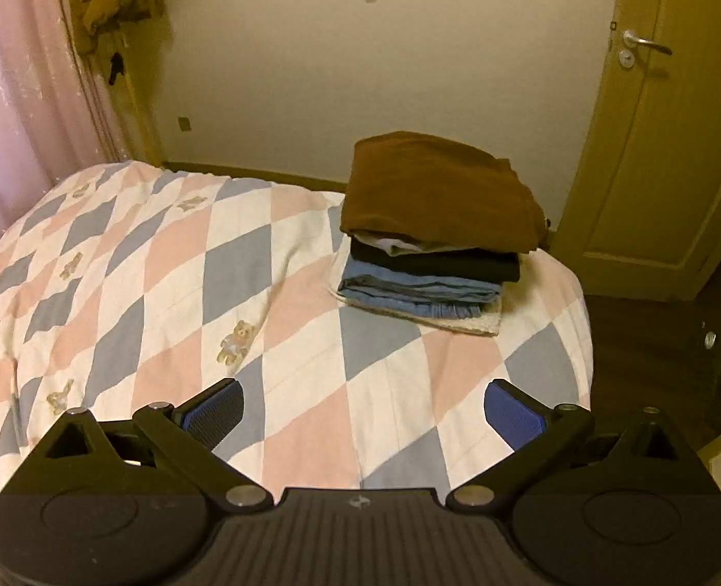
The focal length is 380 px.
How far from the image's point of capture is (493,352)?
1.772ft

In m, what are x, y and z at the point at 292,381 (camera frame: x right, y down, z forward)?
(-0.097, 0.126, 0.531)

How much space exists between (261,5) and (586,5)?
124.7 cm

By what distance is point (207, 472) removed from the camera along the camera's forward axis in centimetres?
6.5

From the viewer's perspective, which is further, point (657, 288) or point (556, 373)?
point (657, 288)

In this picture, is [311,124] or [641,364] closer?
[641,364]

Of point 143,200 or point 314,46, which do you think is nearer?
point 143,200

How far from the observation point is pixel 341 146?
65.63 inches

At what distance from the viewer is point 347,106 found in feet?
4.93

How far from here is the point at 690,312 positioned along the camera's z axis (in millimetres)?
1279

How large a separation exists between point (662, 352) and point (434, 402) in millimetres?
1286

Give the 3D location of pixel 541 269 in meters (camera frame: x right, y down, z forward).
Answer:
(0.330, -0.042, 0.648)

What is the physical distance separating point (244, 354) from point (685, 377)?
156.0 cm

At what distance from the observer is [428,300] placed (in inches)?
22.31

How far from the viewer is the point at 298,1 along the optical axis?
46.75 inches

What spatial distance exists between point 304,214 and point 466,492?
72.2 centimetres

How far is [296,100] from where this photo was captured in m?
1.55

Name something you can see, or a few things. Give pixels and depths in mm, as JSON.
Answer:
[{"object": "brown garment", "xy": [441, 193], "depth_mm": 505}]
